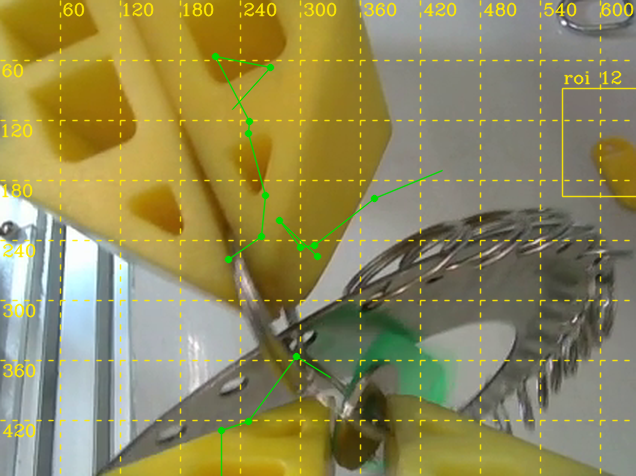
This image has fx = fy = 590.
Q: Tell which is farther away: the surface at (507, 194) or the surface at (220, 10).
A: The surface at (507, 194)
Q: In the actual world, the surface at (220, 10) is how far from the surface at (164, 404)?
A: 257 mm
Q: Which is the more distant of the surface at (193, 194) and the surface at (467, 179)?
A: The surface at (467, 179)
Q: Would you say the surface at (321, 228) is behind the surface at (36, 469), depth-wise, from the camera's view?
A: No
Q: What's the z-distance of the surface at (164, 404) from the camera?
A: 294 mm
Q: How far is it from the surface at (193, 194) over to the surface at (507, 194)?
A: 271 mm
